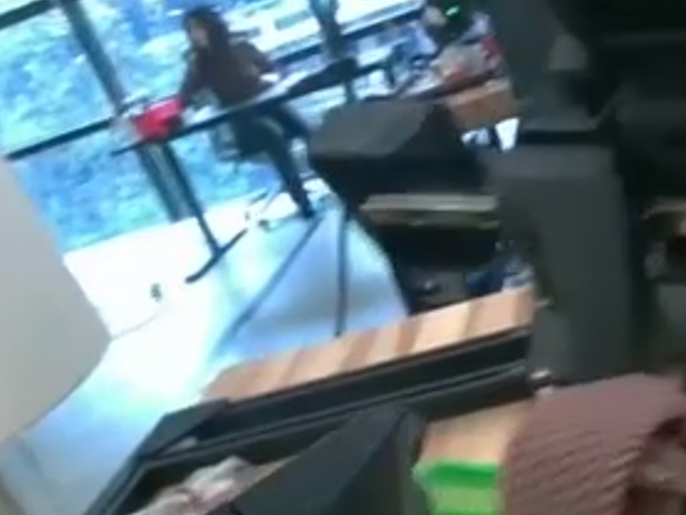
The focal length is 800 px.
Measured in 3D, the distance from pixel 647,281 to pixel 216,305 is 395 cm.
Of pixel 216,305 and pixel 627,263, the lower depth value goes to pixel 627,263.
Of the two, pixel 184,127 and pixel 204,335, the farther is pixel 184,127.
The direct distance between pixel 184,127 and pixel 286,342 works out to 179 cm.
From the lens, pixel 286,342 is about 311 cm away.
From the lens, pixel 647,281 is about 16 cm away.
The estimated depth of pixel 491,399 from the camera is 54 cm.
